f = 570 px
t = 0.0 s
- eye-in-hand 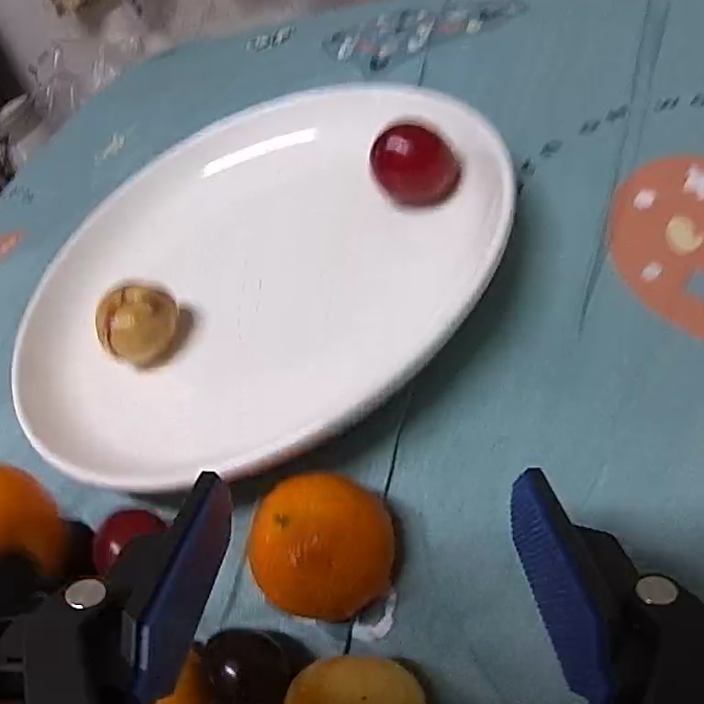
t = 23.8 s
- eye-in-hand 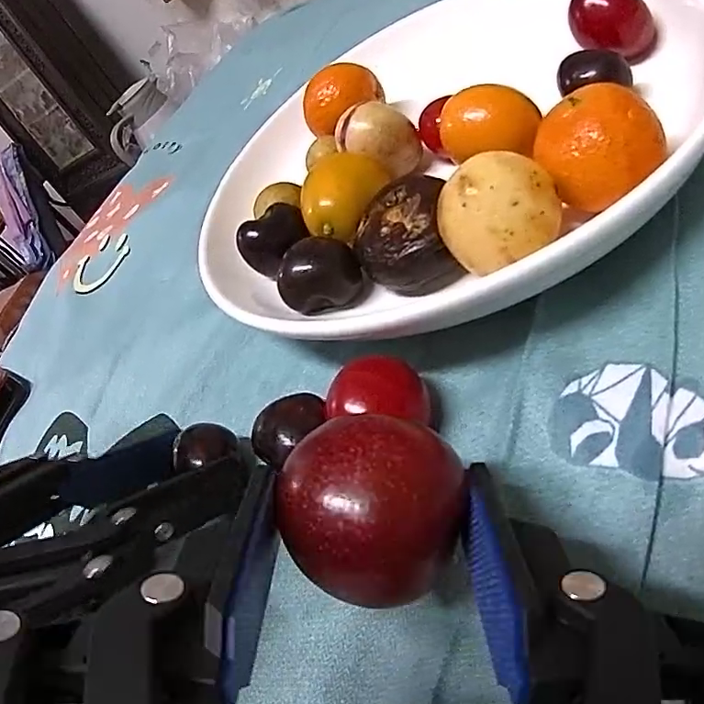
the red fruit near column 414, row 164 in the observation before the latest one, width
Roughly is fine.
Close to 4 centimetres.

